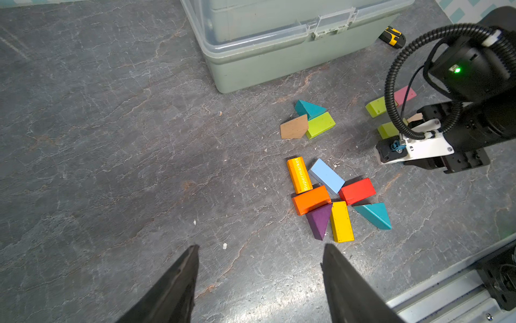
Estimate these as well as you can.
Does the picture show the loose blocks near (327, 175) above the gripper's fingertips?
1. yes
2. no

1

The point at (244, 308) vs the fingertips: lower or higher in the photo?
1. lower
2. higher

1

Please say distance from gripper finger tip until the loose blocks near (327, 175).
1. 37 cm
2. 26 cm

2

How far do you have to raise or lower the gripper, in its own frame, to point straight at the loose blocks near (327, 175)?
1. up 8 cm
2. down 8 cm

2

